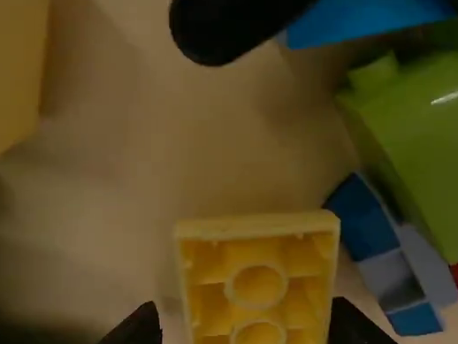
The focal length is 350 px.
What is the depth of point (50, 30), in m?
0.07
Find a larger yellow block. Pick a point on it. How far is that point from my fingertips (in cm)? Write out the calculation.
Where the fingertips would meet: at (245, 318), depth ≈ 9.5 cm
Larger yellow block: at (258, 273), depth ≈ 8.3 cm
Ahead = object depth − fingertip depth = 8.3 − 9.5 = -1.2 cm
Right of the fingertips ≈ 0.3 cm
Down from the fingertips ≈ -1.5 cm
Total distance = √(ahead² + right² + down²) = √((-1.2)² + 0.3² + (-1.5)²) = 1.9 cm
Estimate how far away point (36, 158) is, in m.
0.08
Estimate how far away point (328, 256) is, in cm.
7.6
